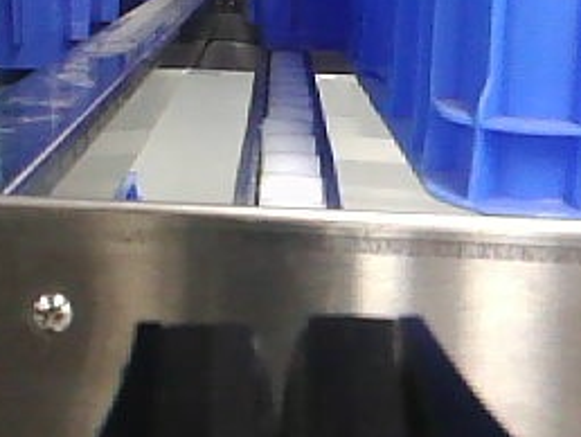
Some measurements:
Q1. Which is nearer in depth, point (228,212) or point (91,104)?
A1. point (228,212)

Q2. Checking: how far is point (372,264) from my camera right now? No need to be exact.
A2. about 0.25 meters

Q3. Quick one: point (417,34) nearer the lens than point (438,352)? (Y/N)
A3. N

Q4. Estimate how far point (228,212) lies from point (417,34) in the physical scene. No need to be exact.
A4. about 0.19 meters

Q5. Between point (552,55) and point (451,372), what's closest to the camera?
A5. point (451,372)

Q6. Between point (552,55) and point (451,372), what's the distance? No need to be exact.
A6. about 0.22 meters

